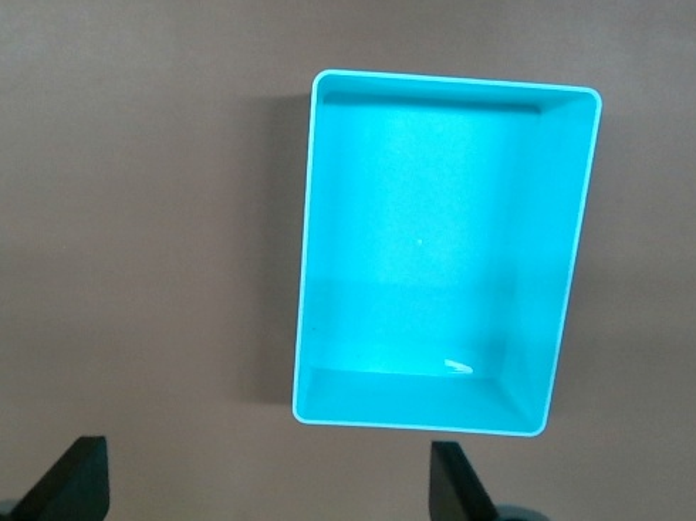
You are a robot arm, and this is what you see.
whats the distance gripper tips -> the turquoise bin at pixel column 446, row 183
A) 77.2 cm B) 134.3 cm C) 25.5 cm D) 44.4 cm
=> D
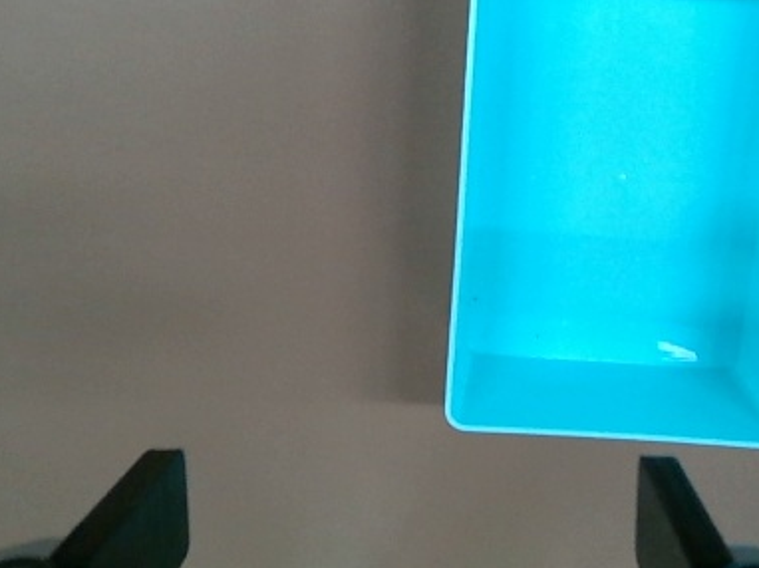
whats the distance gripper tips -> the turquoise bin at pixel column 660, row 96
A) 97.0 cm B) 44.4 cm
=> B
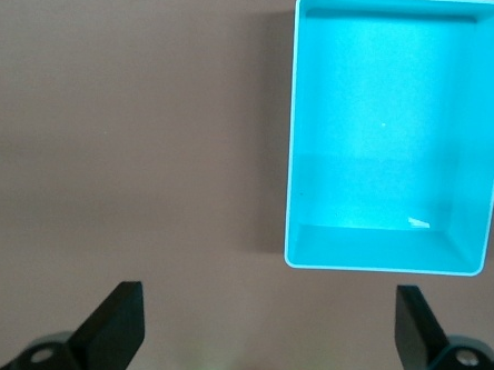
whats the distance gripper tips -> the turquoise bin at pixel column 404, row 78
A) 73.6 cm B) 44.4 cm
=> B
